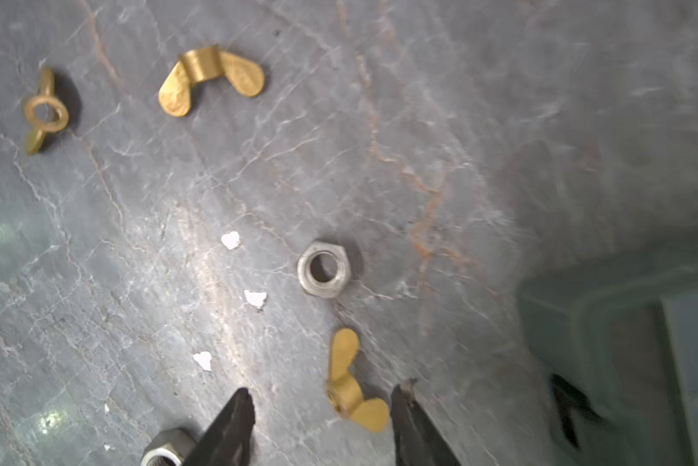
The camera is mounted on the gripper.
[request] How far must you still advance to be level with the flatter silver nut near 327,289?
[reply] 48 millimeters along the approach axis.
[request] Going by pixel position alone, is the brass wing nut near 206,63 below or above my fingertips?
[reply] In the picture, the brass wing nut near 206,63 is above the fingertips.
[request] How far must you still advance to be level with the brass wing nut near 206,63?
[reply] 86 millimeters along the approach axis.
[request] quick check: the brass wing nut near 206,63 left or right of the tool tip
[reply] Left!
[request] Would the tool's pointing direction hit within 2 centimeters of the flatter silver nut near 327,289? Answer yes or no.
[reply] Yes.
